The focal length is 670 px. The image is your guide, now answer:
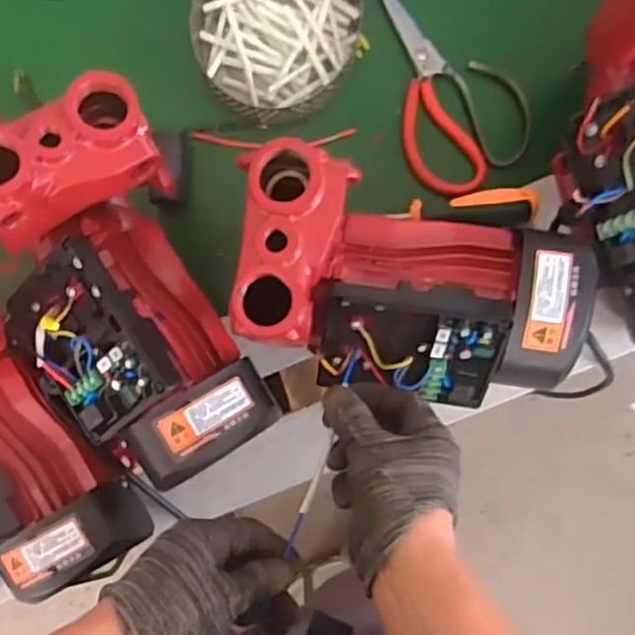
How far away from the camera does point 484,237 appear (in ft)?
1.685

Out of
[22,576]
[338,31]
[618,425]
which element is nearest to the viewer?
[22,576]

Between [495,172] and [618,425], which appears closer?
[495,172]

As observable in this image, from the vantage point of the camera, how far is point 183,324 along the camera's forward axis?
1.578 feet

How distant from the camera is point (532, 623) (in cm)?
132.0

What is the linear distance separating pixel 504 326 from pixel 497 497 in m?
0.974

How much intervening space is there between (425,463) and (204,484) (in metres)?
0.247

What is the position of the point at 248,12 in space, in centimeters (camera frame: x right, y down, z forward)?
(-6.1, -24.6, 60.2)

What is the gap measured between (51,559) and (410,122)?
46.0cm

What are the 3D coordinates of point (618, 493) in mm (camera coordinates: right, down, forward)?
(572, 346, 1287)

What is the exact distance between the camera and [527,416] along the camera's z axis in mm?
1312

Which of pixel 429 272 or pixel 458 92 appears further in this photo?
pixel 458 92

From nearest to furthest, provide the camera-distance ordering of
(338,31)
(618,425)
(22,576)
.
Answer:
(22,576) < (338,31) < (618,425)

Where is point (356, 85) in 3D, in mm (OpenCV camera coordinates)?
(30, -193, 624)

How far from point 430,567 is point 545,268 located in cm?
22.3

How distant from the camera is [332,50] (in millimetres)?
598

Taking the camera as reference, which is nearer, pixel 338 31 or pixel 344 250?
pixel 344 250

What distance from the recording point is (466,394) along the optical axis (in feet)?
1.614

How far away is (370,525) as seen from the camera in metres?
0.395

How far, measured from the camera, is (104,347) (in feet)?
1.498

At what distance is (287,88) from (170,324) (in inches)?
9.49

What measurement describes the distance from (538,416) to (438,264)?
91.1 cm

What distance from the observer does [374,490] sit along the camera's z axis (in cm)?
39.9
